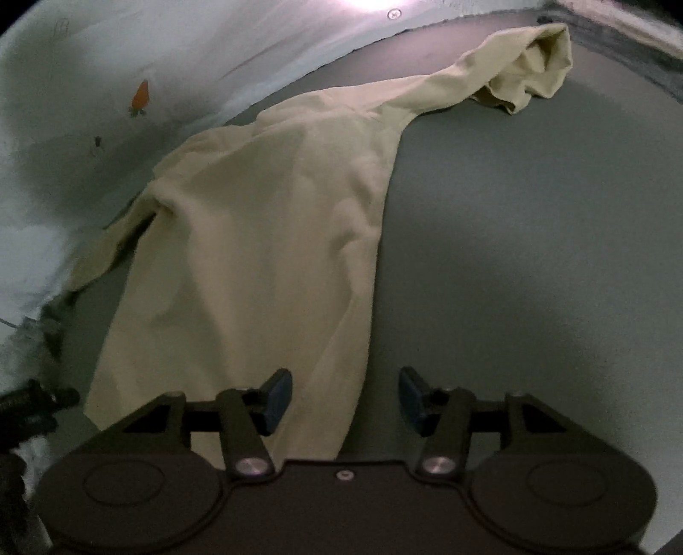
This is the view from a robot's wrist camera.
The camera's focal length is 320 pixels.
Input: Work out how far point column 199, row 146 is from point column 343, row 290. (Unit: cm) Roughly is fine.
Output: 37 cm
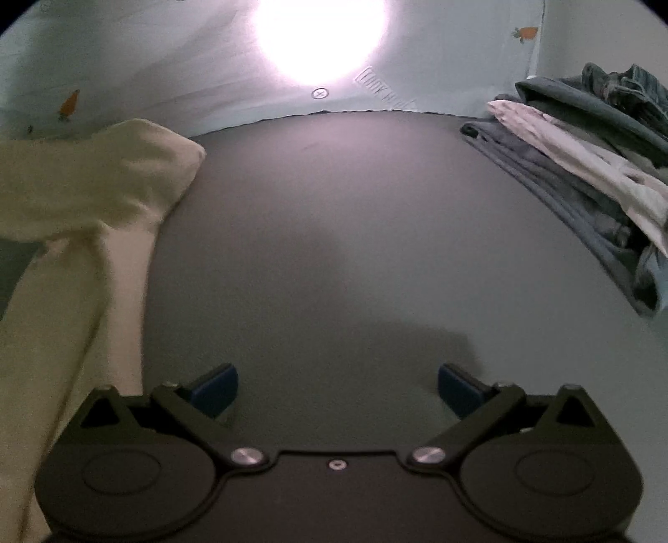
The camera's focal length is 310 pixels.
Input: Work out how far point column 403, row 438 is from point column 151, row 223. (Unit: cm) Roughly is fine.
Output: 28 cm
